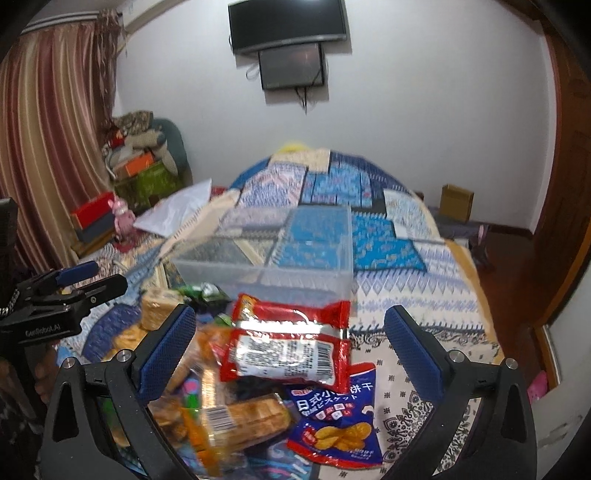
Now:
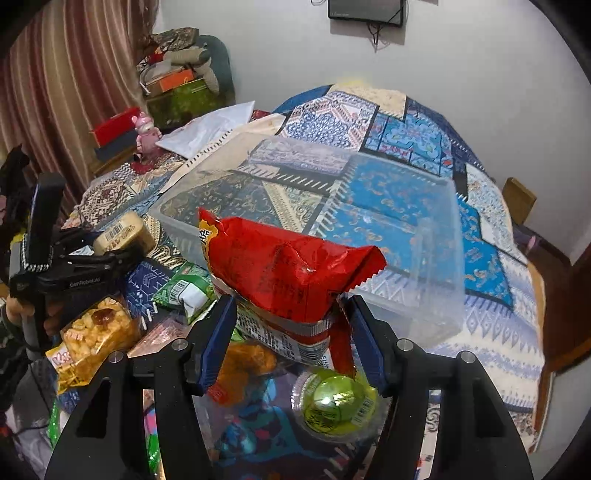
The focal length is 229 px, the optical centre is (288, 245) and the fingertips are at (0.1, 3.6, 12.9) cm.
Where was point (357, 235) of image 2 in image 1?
[299, 257]
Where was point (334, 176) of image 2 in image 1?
[280, 226]
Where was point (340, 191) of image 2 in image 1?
[285, 235]
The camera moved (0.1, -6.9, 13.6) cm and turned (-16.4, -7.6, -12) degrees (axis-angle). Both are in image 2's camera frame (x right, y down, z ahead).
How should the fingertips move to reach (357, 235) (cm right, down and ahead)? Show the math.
Match in image 1: (299, 257)
Lens distortion: small
With the camera's turn undone = (299, 257) rotated by (16.4, 7.6, 12) degrees = (335, 196)
Disparity in y = 196 - 235 = -39 px
Pixels from centre = 196 - 245 = -49 px
Depth = (focal length * move down - pixels from centre * move ahead) / disparity = (229 * (-6.9) - (-49) * 13.6) / (-39) = (-1580.1 - (-666.4)) / (-39) = -913.7 / (-39) = 23.4 cm
Right of the camera ~ 7.2 cm
Down from the camera ~ -1.0 cm
From the fingertips = (right, down, depth) - fingertips = (7.2, -1.0, 23.4) - (0.1, 3.6, 12.9) = (7.1, -4.6, 10.5) cm
Would the fingertips close on that exact spot? no
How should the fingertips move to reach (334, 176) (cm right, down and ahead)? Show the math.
Match in image 1: (280, 226)
Lens distortion: too large to triangulate
Estimated depth ~ 30.1 cm
Right of the camera ~ 6.3 cm
Down from the camera ~ -9.5 cm
From the fingertips = (right, down, depth) - fingertips = (6.3, -9.5, 30.1) - (0.1, 3.6, 12.9) = (6.2, -13.1, 17.2) cm
Would the fingertips close on that exact spot? no
